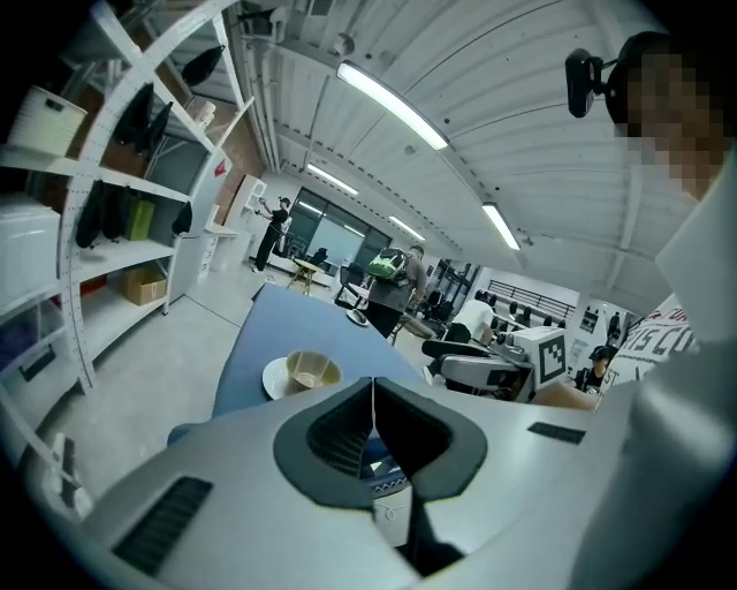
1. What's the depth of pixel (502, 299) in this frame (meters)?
Depth: 2.962 meters.
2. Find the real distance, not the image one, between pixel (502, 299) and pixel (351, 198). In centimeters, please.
~439.7 centimeters
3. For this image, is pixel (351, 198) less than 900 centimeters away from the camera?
yes
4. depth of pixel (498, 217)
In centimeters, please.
Pixel (498, 217) sits about 190.0 centimeters away.
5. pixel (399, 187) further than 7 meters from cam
no
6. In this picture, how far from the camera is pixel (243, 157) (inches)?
About 87.6 inches from the camera.
